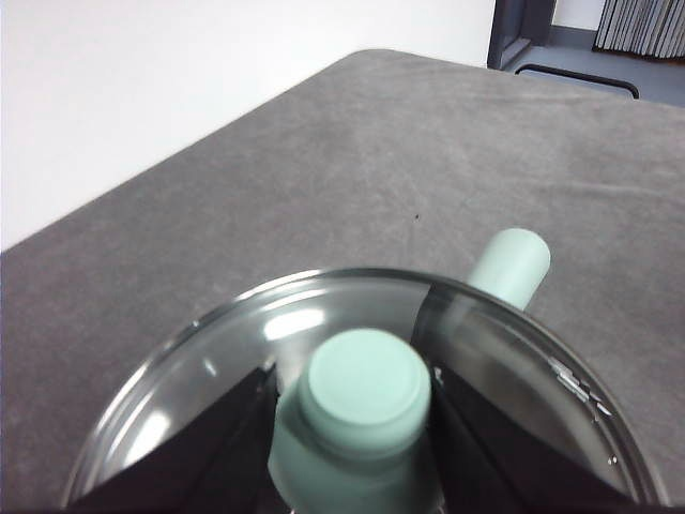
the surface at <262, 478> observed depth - 4.3 inches
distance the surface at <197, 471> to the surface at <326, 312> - 4.8 inches
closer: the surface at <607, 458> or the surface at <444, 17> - the surface at <607, 458>
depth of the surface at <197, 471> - 3.0 inches
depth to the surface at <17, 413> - 12.3 inches
